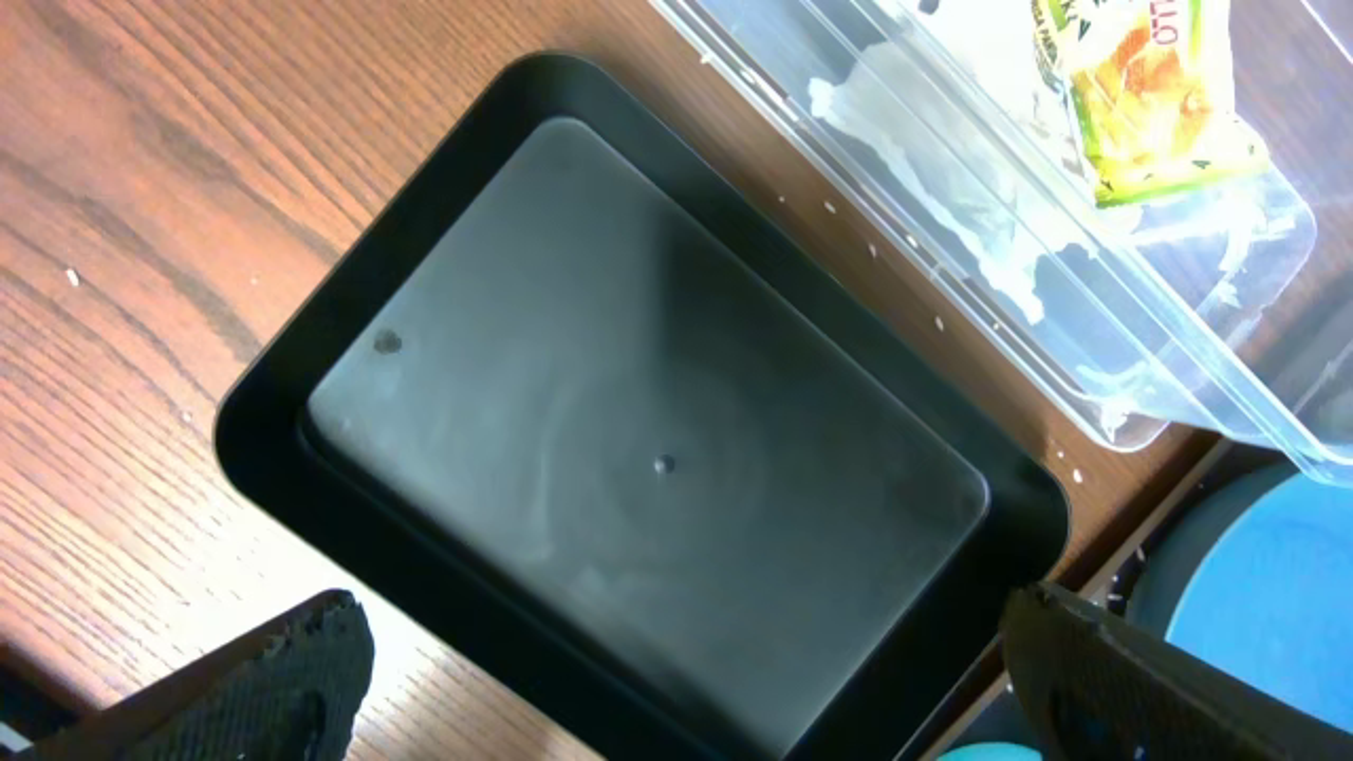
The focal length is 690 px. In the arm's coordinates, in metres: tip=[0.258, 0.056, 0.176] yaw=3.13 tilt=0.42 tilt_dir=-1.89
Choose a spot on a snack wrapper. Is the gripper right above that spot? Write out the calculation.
Snack wrapper: pixel (1134, 53)
Spot straight below the gripper: (616, 441)
Offset right in the image ≈ 0.176 m
Offset up in the image ≈ 0.142 m
Image right, in the arm's axes = (cos(yaw), sin(yaw)) = (cos(3.13), sin(3.13)) = (-1.000, 0.012)
Image up, in the arm's axes = (-sin(yaw), cos(yaw)) = (-0.012, -1.000)
Move = offset right · image right + offset up · image up = 0.176 · (-1.000, 0.012) + 0.142 · (-0.012, -1.000) = (-0.178, -0.140) m
Target = tip + move = (0.258, 0.056) + (-0.178, -0.140) = (0.080, -0.084) m
Length of the move = √((-0.178)² + (-0.140)²) = 0.226 m
Lined up (within 0.02 m)? 0.226 ≥ 0.02, so no
